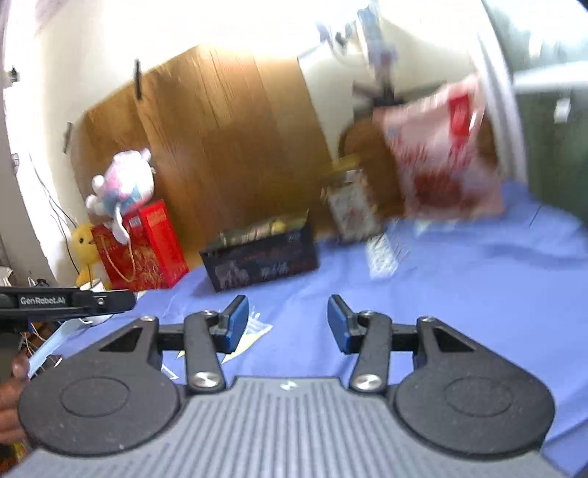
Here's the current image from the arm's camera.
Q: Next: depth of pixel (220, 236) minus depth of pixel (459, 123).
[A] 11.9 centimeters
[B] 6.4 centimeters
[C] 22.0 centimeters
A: C
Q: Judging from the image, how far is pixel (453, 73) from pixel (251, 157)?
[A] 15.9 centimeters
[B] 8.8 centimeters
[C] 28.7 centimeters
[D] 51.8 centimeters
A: D
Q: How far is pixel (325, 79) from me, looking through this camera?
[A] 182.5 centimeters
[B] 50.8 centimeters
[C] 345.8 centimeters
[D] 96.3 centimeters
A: B
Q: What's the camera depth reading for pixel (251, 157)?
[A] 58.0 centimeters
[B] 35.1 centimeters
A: A
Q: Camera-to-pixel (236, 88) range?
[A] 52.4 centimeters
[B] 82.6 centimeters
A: A
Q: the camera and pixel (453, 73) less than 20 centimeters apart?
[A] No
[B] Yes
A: A
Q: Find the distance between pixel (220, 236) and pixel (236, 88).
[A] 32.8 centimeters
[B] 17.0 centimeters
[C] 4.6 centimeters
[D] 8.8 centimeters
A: A
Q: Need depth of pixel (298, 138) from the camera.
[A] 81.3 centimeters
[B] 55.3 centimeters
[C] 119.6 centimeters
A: B
